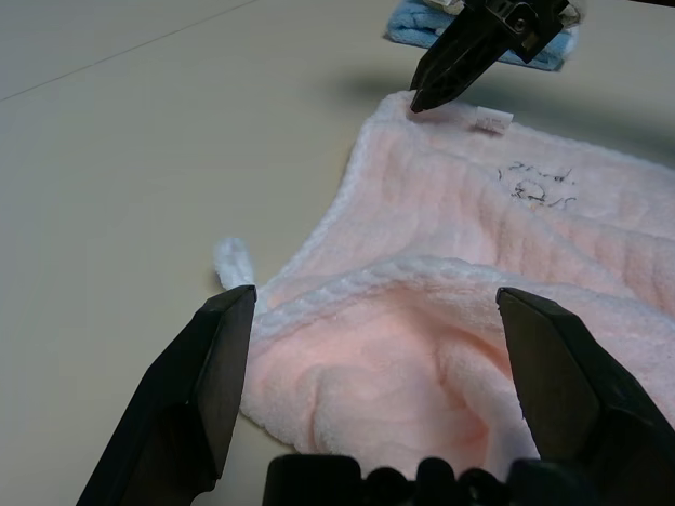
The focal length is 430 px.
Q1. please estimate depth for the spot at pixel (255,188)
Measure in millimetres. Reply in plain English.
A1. From where the picture was taken, the spot at pixel (255,188) is about 265 millimetres away.

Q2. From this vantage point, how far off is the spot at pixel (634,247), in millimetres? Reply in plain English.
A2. Seen from the camera, the spot at pixel (634,247) lies at a depth of 230 millimetres.

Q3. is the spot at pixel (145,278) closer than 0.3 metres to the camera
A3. yes

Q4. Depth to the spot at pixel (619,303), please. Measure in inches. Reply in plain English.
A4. The camera is separated from the spot at pixel (619,303) by 5.6 inches.

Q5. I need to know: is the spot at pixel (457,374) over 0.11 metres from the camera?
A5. yes

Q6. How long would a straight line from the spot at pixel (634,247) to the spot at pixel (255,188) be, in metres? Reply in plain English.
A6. The vector from the spot at pixel (634,247) to the spot at pixel (255,188) has a length of 0.217 metres.

